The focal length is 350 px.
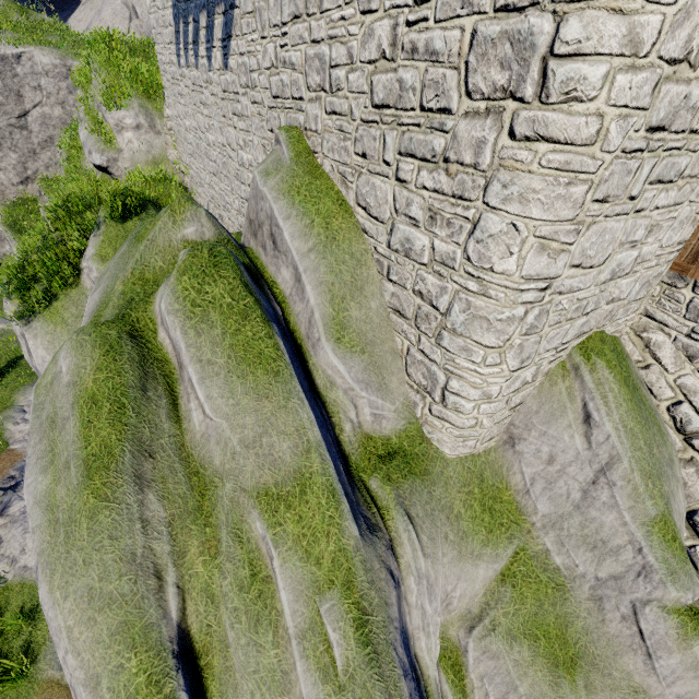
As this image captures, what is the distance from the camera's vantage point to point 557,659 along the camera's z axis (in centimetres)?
492

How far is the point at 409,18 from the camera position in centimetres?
375

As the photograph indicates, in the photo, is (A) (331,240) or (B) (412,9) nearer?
(B) (412,9)

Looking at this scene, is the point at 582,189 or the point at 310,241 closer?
the point at 582,189

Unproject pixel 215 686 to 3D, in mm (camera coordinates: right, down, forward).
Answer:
(-1402, 3531, 3662)

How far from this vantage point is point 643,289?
219 inches

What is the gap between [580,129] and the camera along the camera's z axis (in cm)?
289

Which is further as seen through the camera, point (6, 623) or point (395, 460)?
point (6, 623)

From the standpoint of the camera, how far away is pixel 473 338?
170 inches

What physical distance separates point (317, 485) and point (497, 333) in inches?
107

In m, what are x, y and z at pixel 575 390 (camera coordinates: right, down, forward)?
(3.36, 0.61, 5.21)

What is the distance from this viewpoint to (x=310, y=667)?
142 inches

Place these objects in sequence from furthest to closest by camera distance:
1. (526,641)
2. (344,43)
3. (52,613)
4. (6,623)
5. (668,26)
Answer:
1. (6,623)
2. (526,641)
3. (344,43)
4. (52,613)
5. (668,26)

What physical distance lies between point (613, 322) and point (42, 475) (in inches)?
324

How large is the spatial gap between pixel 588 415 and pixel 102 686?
6427 mm

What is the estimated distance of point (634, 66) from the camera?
8.79 ft

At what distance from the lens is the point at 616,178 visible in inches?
131

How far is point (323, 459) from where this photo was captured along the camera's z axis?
13.3 feet

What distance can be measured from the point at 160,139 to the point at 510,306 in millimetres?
20190

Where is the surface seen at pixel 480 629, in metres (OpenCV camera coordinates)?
(1.96, 4.20, 5.24)

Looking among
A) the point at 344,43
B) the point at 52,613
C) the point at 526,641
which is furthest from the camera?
the point at 526,641

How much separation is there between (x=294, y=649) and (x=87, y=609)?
2073 mm

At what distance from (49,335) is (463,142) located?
15748mm
